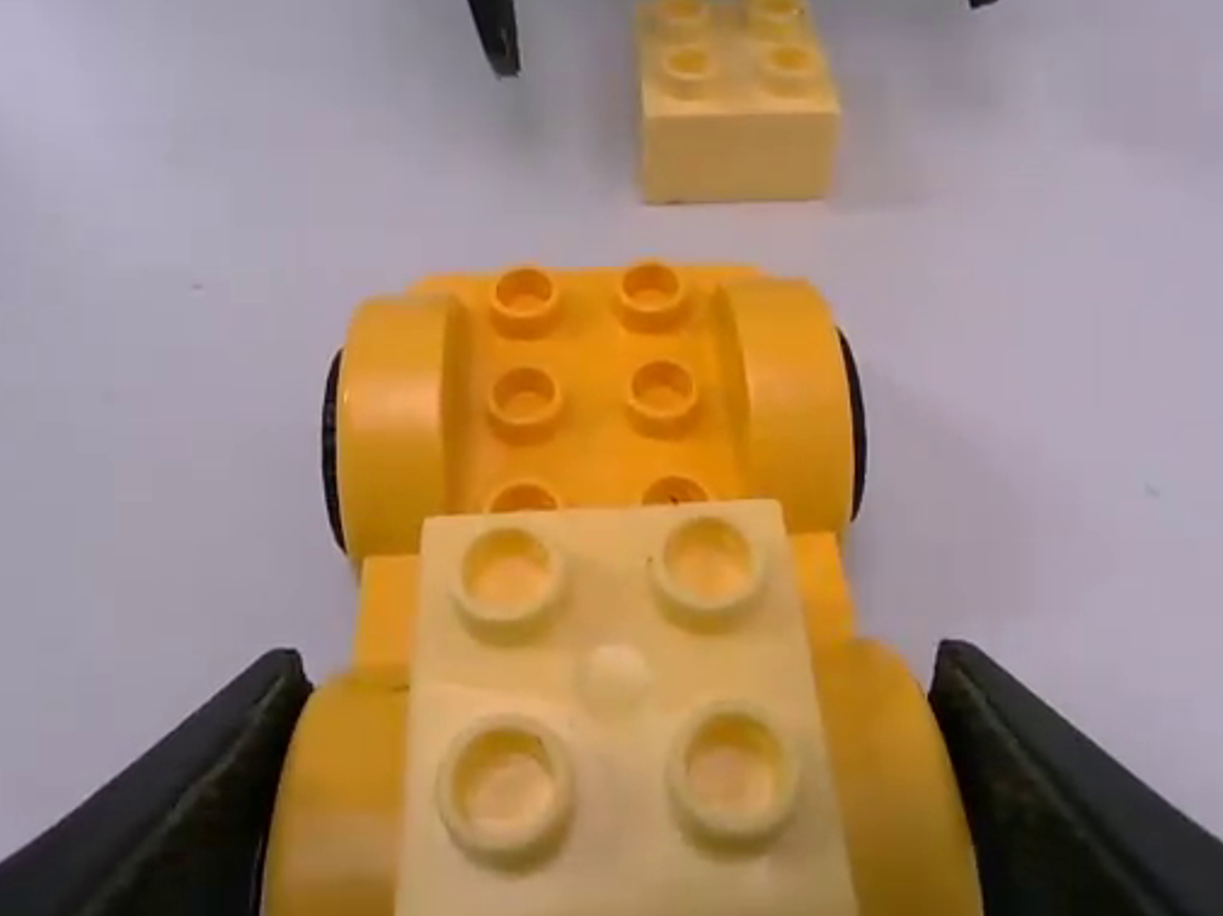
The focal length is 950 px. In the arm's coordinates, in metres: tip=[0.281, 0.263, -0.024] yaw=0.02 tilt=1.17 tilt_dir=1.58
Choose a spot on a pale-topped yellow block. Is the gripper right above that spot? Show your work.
Pale-topped yellow block: at (621, 750)
Spot straight below the gripper: (627, 703)
Error right in the picture ≈ -0.001 m
Error up in the picture ≈ -0.011 m
Picture right, in the arm's axes = (cos(yaw), sin(yaw)) = (cos(0.02), sin(0.02)) = (1.000, 0.020)
Picture up, in the arm's axes = (-sin(yaw), cos(yaw)) = (-0.020, 1.000)
Move = error right · picture right + error up · picture up = -0.001 · (1.000, 0.020) + (-0.011) · (-0.020, 1.000) = (-0.001, -0.011) m
New position = tip + move = (0.281, 0.263) + (-0.001, -0.011) = (0.280, 0.252) m
Length of the move = √((-0.001)² + (-0.011)²) = 0.011 m
Lined up (within 0.02 m)? 0.011 < 0.02, so yes
